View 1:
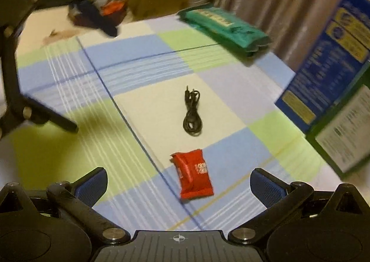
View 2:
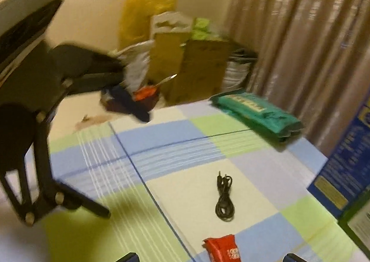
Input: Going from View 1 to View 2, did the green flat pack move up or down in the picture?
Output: down
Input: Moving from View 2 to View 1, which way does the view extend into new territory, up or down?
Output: down
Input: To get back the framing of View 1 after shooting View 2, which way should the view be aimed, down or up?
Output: down
